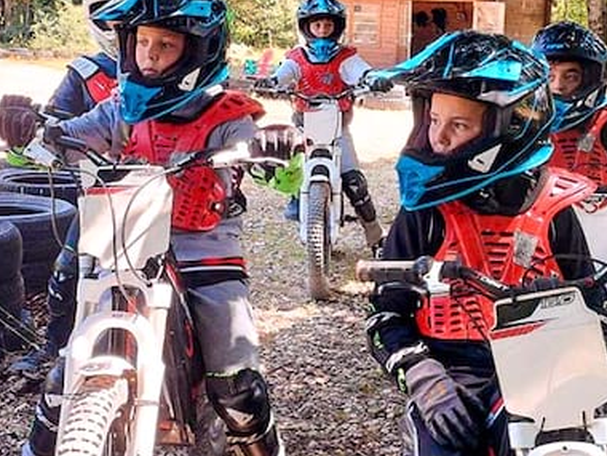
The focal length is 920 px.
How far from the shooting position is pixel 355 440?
4.78 m

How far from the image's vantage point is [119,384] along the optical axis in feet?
9.08

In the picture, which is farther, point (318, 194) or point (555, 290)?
point (318, 194)

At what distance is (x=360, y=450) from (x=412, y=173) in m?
2.33

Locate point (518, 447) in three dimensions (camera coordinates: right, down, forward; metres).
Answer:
(0.54, 0.55, 2.31)

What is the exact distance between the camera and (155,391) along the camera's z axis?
9.29ft

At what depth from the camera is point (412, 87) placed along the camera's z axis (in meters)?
2.71

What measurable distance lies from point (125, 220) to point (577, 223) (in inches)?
55.8

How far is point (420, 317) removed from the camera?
113 inches

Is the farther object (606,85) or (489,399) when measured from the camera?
(606,85)

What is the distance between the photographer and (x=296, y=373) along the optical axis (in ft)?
18.7

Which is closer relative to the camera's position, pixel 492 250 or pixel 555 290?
pixel 555 290

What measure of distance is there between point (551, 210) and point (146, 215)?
125 centimetres

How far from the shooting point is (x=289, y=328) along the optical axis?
6.55 metres

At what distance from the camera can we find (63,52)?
96.7 feet

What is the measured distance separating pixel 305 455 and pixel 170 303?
5.90 ft

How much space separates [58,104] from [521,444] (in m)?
3.51

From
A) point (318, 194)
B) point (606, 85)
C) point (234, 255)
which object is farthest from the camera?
point (318, 194)

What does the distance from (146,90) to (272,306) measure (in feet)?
12.7

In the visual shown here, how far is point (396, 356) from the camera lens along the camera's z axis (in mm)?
2678

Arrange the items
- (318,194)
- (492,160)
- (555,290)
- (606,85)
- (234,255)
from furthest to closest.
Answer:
(318,194), (606,85), (234,255), (492,160), (555,290)

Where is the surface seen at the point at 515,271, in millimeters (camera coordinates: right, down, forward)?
(638, 130, 2761)

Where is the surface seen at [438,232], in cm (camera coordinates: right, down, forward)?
(42, 1, 285)
